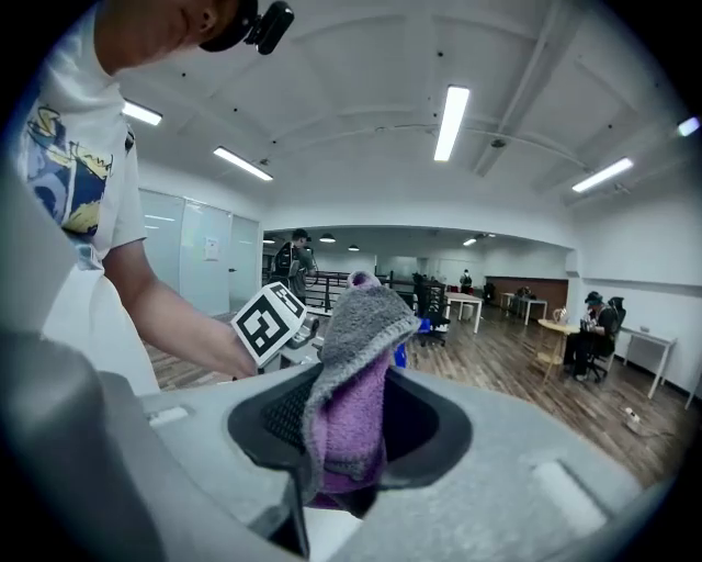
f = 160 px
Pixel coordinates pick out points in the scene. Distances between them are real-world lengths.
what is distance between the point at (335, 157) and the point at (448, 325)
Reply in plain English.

Roughly 4.56 meters.

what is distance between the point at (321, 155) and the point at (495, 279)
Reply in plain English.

Roughly 7.30 meters.

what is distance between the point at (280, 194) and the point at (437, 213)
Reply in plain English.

Roughly 3.71 meters.

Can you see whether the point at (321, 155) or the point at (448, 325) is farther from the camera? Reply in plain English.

The point at (448, 325) is more distant.

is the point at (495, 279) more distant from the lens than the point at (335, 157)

yes

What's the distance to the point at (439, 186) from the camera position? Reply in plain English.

It's about 2.84 meters away.

